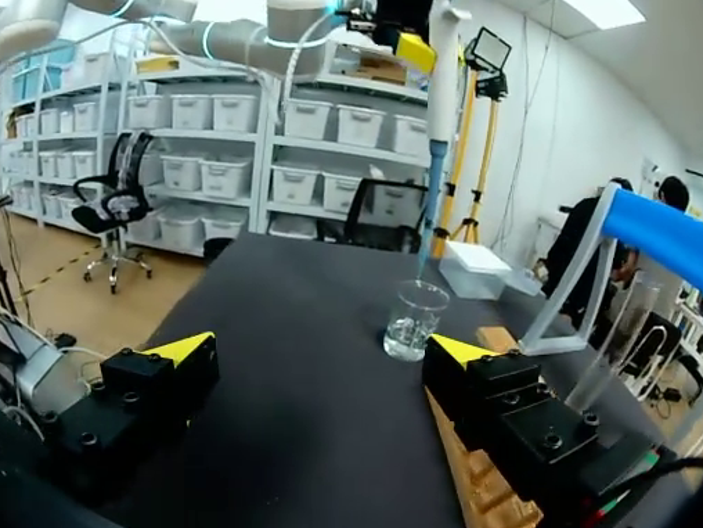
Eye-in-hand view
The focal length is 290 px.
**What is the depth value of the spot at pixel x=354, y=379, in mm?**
Approx. 299 mm

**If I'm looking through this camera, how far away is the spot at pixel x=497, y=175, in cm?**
Approx. 221.4 cm

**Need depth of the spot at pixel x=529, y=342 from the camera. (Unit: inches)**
Approx. 14.2 in

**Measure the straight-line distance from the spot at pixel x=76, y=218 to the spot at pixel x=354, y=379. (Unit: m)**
Approx. 1.930 m

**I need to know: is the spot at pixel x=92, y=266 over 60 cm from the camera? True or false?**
True

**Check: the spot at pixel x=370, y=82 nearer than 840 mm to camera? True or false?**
False

